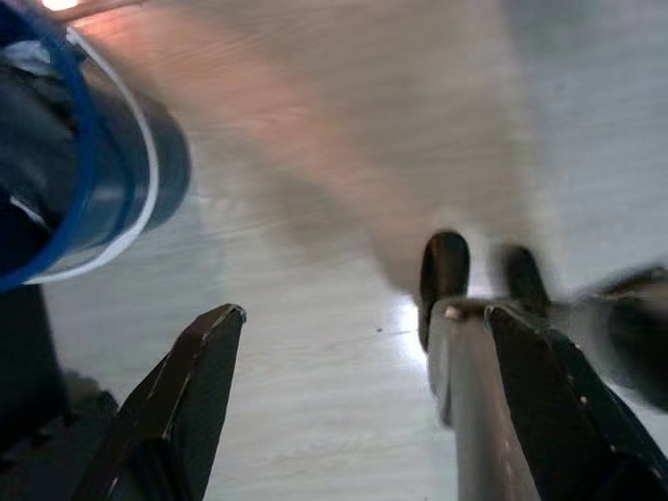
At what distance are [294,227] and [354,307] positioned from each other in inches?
5.72

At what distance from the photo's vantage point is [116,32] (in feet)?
1.91

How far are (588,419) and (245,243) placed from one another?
0.57 metres

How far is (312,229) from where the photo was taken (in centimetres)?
61.1

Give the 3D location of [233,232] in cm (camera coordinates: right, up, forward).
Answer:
(-14.9, 2.5, 61.5)

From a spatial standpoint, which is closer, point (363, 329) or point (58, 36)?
point (58, 36)

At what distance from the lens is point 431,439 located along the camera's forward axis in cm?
64.8

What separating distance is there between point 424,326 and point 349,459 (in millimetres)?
245

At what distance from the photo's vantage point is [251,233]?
61.5 centimetres

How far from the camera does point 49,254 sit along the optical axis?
39.6 cm

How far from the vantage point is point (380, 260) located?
61.2 cm

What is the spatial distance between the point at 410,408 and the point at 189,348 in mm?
620

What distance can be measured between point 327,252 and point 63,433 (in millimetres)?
473

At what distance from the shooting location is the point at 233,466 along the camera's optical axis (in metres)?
0.68

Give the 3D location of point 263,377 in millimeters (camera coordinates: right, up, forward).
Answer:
(-113, -197, 657)

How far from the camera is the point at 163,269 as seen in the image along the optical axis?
2.072 ft

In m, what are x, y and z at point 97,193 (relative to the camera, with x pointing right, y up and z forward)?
(-0.227, 0.053, 0.402)

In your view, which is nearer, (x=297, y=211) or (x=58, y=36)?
(x=58, y=36)

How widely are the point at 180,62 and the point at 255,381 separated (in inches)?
18.89

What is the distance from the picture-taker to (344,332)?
629 millimetres
